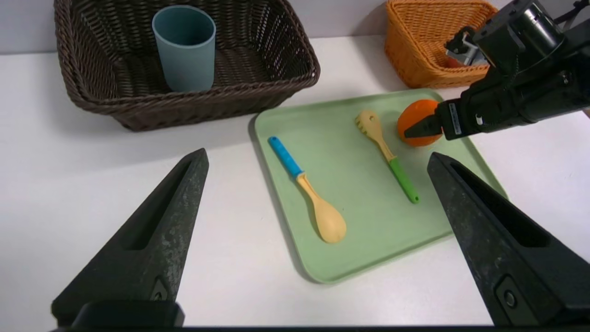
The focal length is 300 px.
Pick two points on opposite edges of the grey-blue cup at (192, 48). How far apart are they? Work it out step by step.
Real size ~ 6.6 cm
Edges: (157, 48), (215, 48)
Size in the image = 215 - 157 = 58 px
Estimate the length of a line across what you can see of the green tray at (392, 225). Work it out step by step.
Real size ~ 26.8 cm
Edges: (351, 99), (412, 249)
Size in the image = sqrt((412 - 351)**2 + (249 - 99)**2) = 162 px
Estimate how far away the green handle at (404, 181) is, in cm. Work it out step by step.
Real size ~ 7.7 cm
Edges: (392, 160), (417, 203)
Size in the image = sqrt((417 - 392)**2 + (203 - 160)**2) = 50 px
Distance = focal length * real size / size in the image = 300 * 7.7 / 50 = 46.2 cm
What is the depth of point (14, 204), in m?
0.34
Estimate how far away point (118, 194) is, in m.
0.37
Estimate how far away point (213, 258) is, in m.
0.36
